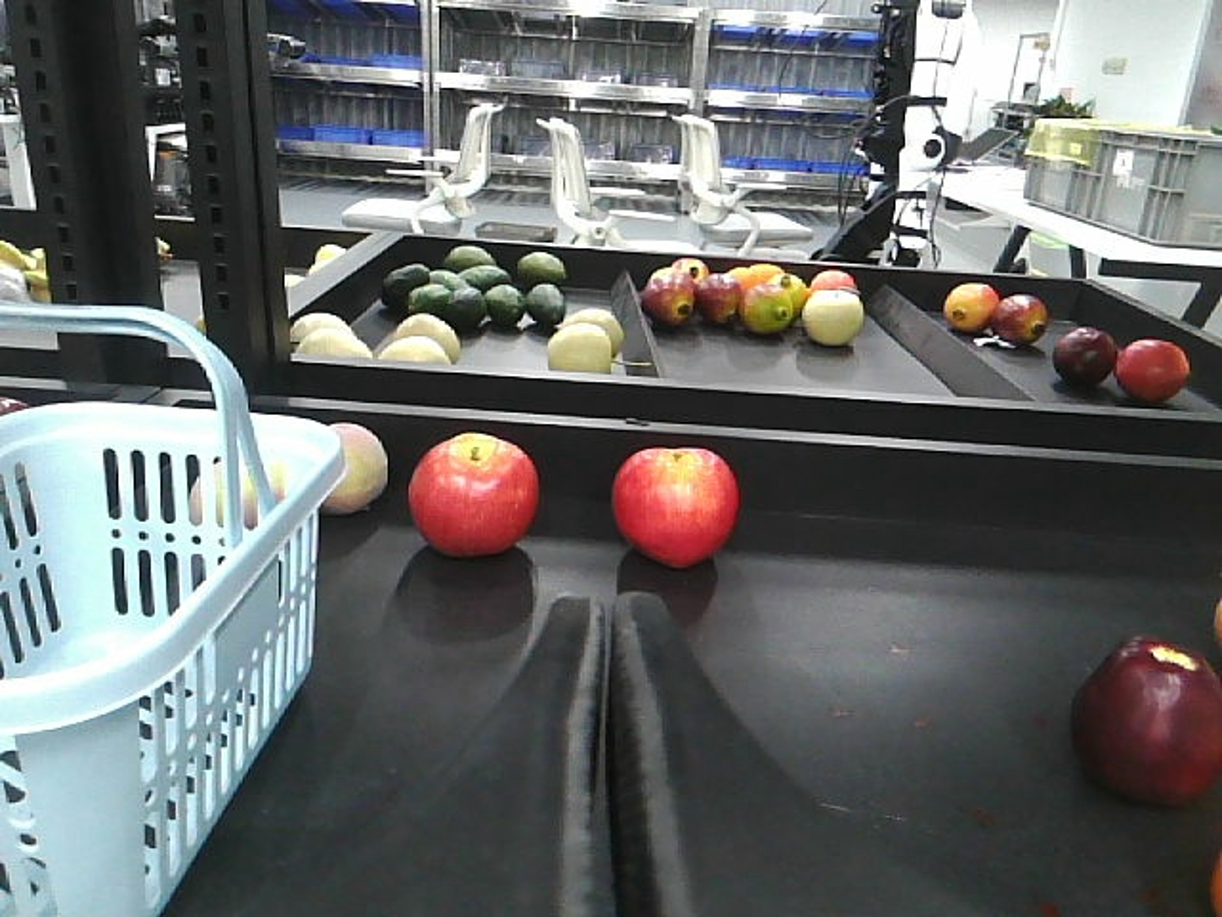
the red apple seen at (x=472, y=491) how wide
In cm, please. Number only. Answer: 9.5
